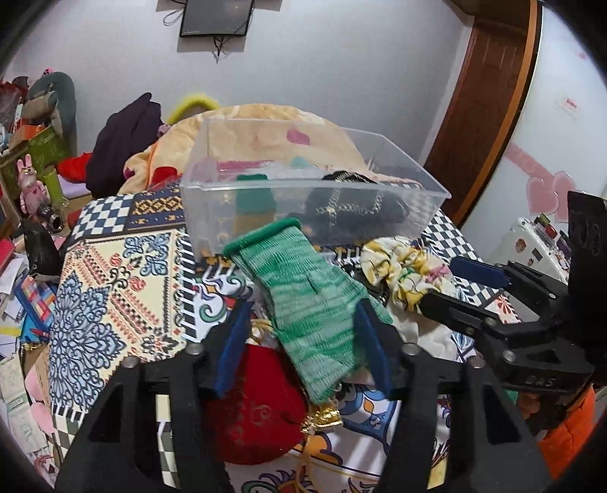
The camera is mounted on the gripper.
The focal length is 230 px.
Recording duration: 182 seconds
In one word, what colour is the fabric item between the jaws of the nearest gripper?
Green
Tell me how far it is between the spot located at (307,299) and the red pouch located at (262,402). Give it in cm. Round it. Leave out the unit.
6
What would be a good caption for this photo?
A robotic gripper reaches toward small fabric items beside a storage container in a cluttered room.
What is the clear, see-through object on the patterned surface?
A plastic storage bin
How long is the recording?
The recording is 182 seconds long.
